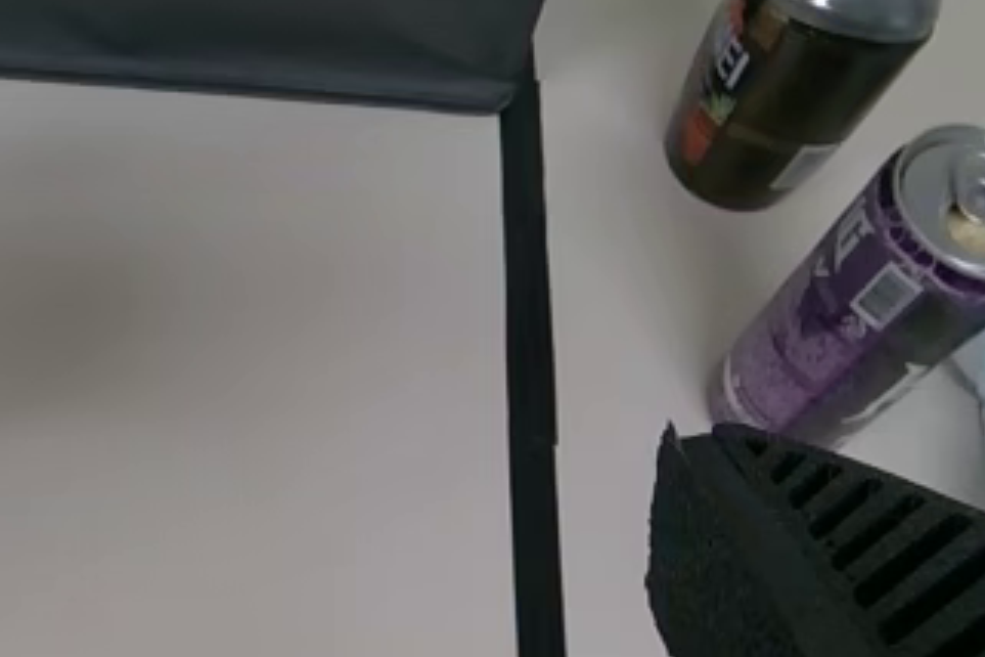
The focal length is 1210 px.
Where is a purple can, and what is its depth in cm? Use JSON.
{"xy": [961, 219], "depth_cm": 35.4}
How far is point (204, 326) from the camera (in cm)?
48.5
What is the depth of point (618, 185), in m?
0.529
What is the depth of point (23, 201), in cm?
50.3
